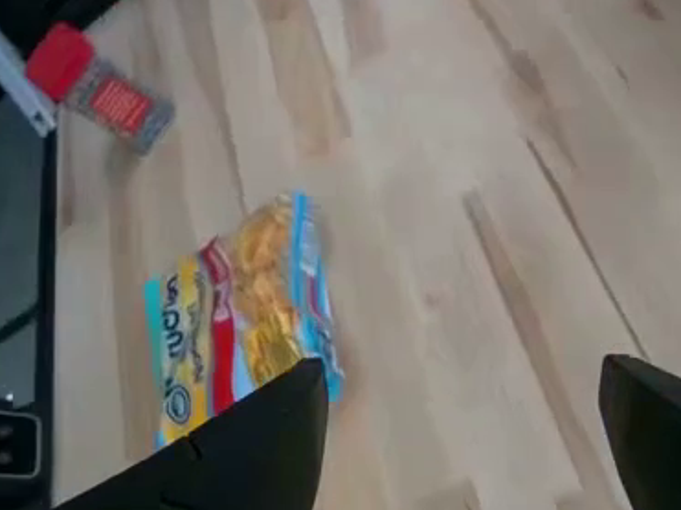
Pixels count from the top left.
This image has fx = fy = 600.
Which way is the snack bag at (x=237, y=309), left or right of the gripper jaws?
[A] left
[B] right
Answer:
[A] left
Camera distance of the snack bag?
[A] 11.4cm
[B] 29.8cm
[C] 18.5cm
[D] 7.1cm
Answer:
[B] 29.8cm
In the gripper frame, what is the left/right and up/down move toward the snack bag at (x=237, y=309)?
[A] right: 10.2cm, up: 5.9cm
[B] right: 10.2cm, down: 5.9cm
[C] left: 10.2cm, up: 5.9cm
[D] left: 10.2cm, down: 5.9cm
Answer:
[D] left: 10.2cm, down: 5.9cm
